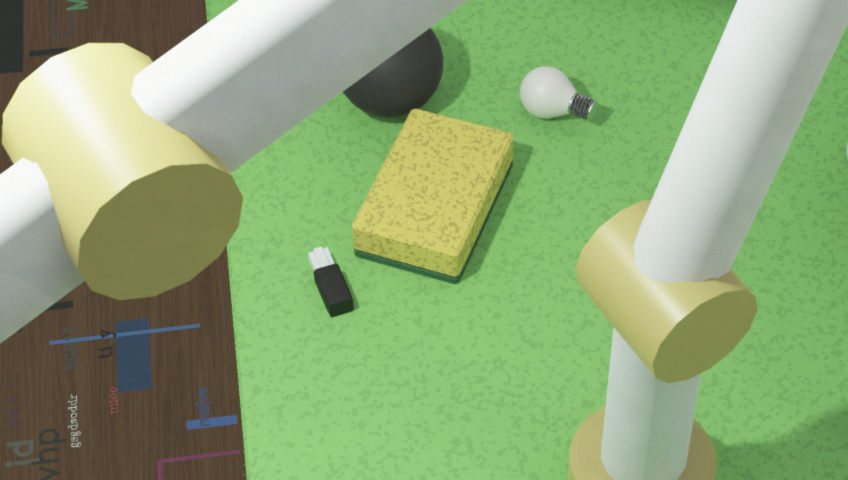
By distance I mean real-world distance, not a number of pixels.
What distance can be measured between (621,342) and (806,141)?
0.328 metres

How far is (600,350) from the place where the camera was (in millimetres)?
1033

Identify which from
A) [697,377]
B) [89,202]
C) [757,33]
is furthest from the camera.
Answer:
[697,377]

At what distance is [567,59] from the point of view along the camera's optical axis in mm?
1180

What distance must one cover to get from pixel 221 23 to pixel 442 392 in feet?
1.505

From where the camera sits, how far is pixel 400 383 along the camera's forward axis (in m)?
1.021

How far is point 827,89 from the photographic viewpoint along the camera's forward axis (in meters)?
1.159

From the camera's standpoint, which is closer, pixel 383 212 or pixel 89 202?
pixel 89 202

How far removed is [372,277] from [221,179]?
491 mm

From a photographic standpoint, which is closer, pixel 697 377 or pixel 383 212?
pixel 697 377

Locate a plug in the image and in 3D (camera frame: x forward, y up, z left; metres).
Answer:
(330, 283), at (1.051, -0.025, 0.053)

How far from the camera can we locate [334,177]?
1.119 metres

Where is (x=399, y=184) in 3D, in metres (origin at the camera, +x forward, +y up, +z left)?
(1.077, 0.032, 0.014)

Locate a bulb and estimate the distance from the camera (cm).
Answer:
(554, 95), 112.4 cm

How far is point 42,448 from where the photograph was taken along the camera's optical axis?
178.8cm

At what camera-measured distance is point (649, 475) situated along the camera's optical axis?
3.026ft

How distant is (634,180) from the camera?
111.3 cm

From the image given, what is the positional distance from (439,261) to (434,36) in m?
0.152

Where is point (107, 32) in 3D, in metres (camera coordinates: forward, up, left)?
(2.156, 0.241, 0.367)
